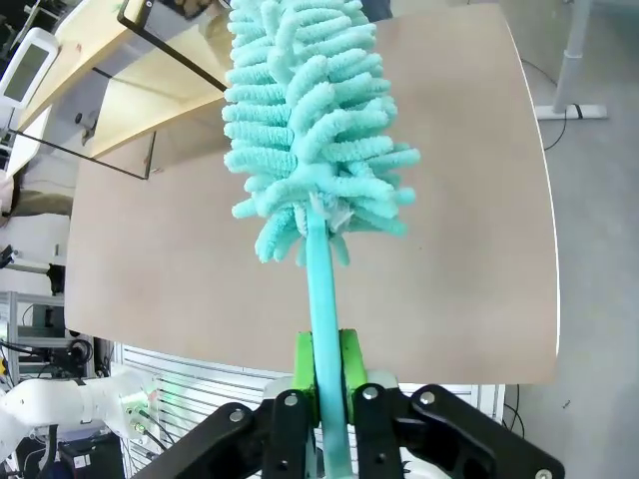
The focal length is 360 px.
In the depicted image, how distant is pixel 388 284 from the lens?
0.53 m

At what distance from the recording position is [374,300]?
538 mm

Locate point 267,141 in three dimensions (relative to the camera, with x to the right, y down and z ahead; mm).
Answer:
(-20, -46, 147)

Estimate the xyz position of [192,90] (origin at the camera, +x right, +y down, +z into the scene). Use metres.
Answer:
(-0.213, -0.280, 0.571)

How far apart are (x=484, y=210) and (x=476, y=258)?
69 millimetres

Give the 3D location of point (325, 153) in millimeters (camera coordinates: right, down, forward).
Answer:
(5, -38, 137)

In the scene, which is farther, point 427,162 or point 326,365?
point 427,162

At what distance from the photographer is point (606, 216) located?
3.366 feet

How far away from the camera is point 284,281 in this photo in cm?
63.7

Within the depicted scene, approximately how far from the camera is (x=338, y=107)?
0.14 meters

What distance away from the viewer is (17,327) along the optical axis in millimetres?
2048

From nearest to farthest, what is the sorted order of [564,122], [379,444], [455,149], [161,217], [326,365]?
[379,444] → [326,365] → [455,149] → [161,217] → [564,122]

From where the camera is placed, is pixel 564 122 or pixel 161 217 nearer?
pixel 161 217

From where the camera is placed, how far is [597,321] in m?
1.00

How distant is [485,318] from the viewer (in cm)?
44.3

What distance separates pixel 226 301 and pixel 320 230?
1.998ft

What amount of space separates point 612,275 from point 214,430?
1.43 metres

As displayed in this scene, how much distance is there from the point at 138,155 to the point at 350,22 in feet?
3.29

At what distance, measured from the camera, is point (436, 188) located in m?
0.50

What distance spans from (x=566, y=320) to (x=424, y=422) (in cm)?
132.9

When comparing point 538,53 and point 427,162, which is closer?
point 427,162

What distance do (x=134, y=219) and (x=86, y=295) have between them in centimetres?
32.2

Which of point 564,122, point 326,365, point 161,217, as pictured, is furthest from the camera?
point 564,122
